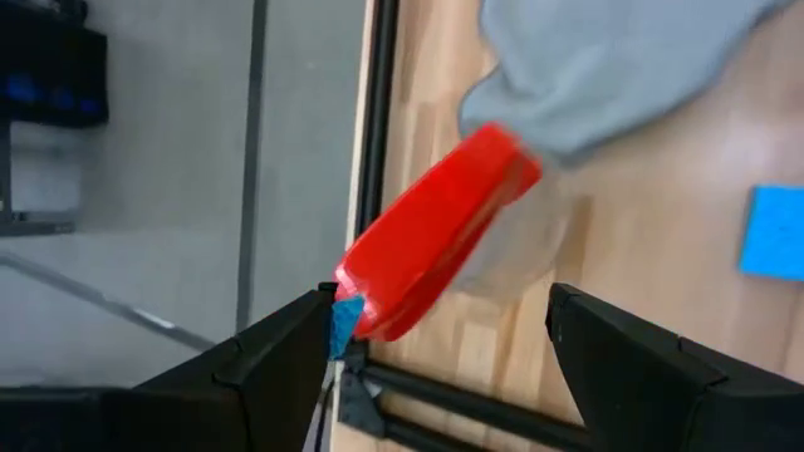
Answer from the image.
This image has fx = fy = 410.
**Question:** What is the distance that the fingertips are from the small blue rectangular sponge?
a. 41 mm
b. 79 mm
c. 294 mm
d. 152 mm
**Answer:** c

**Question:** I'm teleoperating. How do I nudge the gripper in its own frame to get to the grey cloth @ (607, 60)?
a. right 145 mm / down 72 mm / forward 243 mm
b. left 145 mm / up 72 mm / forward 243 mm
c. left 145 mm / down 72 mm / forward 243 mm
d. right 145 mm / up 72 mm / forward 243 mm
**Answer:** d

